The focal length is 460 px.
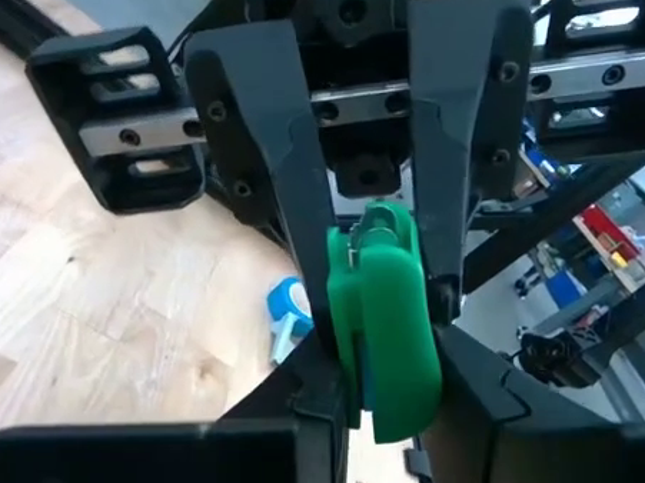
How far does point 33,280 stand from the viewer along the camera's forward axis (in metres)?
0.317

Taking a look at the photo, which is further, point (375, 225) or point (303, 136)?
point (303, 136)

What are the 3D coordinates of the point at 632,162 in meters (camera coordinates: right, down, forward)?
(0.342, -0.087, 0.498)

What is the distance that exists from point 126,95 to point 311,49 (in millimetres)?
59

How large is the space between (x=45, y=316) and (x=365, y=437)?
0.304 m

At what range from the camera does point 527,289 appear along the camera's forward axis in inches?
162.73

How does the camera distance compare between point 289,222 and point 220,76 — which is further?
point 220,76

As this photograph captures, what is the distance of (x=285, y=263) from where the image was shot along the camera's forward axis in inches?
21.78

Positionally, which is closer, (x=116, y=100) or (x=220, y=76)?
(x=220, y=76)

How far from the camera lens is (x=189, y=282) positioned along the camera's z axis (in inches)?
16.63

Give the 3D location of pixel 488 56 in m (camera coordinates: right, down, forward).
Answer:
(0.037, -0.042, 0.103)

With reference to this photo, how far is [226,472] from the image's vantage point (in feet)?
0.117

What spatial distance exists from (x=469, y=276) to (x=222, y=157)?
0.517 metres

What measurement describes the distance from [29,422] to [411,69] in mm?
280

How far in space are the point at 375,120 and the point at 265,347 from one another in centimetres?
33.0

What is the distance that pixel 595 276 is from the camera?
378.6cm

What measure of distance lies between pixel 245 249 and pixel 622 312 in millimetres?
552

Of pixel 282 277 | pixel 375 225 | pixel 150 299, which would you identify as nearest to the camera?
pixel 375 225

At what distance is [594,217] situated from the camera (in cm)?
393.4

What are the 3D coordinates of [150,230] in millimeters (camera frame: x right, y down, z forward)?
(-157, -10, 429)

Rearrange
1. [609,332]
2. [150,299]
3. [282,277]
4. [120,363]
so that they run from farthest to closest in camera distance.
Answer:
[609,332]
[282,277]
[150,299]
[120,363]

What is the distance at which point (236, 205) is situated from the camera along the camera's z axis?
0.142m

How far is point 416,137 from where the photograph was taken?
96 millimetres
